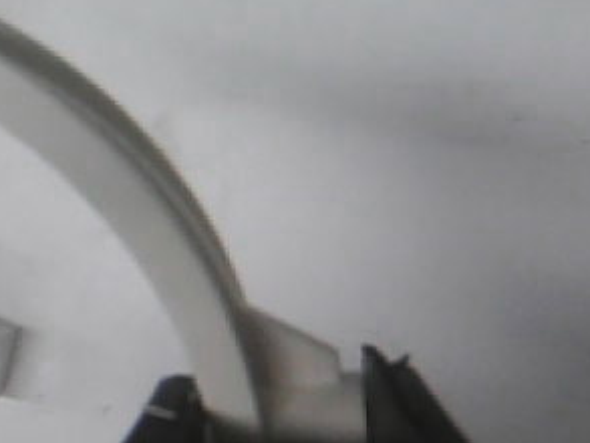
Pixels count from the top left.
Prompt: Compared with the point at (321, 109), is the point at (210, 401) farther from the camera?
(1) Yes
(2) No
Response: 2

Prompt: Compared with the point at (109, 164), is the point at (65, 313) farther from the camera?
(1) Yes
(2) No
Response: 1

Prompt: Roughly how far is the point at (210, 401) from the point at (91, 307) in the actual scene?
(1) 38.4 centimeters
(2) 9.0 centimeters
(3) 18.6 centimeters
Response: 3

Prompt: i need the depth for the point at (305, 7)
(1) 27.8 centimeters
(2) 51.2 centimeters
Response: 1

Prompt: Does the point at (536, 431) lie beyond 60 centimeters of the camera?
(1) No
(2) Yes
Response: 1

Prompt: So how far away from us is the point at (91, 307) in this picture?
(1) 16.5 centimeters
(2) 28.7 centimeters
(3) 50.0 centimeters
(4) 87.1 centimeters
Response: 2

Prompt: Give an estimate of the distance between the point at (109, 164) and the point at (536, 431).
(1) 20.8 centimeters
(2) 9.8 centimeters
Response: 1

